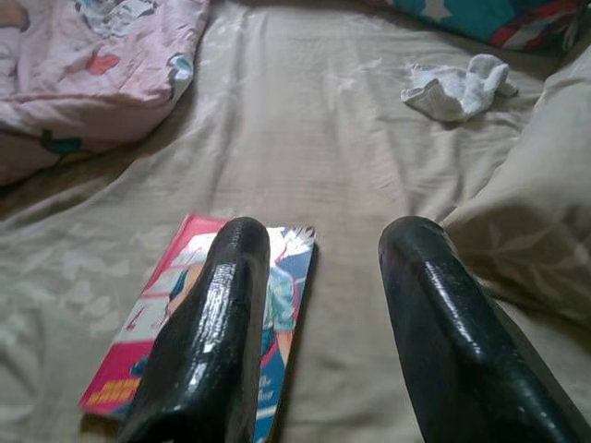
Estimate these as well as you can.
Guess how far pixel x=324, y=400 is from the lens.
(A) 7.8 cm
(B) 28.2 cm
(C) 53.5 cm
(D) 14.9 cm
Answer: (B) 28.2 cm
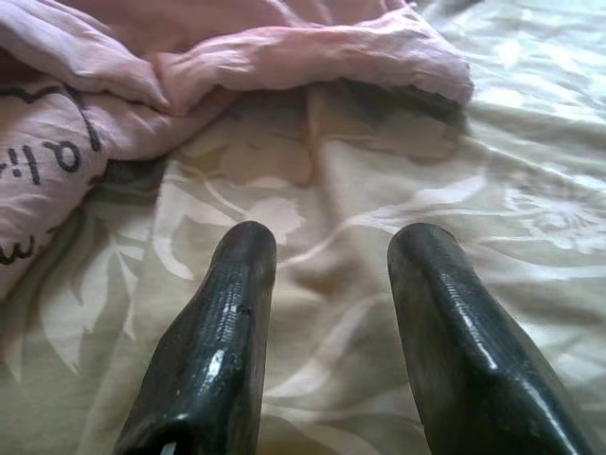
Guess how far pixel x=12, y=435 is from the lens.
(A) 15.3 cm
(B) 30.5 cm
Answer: (A) 15.3 cm
